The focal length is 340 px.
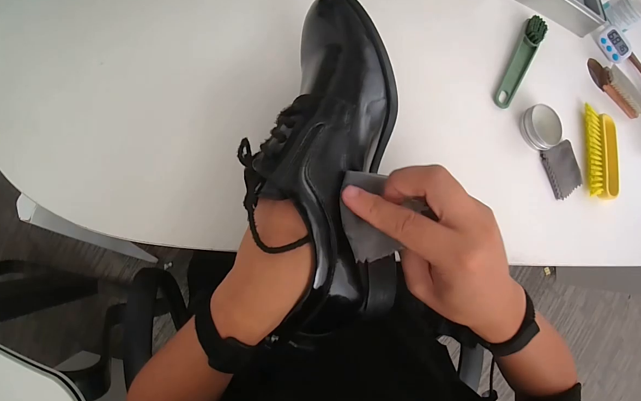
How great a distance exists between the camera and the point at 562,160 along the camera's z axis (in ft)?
1.155

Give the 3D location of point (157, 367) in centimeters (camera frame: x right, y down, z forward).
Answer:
(-14.1, 13.9, 23.5)

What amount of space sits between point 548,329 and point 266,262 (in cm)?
29.2

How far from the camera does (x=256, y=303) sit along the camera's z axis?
0.217 m

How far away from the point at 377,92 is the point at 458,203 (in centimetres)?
10.7

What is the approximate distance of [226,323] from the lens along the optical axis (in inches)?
8.55

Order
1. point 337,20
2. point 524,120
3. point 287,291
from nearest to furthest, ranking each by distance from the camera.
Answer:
point 287,291 < point 337,20 < point 524,120

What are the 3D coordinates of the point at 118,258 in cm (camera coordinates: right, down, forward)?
(-68.0, 17.8, 96.2)

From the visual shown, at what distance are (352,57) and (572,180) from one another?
33.8 centimetres

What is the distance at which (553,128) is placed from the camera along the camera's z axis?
1.133 feet

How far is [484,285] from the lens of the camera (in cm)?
18.9

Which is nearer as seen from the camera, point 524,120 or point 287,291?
point 287,291

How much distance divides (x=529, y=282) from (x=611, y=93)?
2.941 ft

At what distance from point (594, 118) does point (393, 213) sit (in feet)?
1.345

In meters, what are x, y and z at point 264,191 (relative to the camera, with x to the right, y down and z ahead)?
(-0.038, -0.006, 0.223)

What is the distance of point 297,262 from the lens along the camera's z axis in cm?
21.8

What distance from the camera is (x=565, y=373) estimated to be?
0.834 ft

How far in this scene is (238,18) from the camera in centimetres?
34.6

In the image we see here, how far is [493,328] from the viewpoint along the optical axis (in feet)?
0.718

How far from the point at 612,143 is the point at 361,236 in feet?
1.474

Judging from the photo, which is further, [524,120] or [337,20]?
[524,120]

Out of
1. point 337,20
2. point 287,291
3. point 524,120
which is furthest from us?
point 524,120
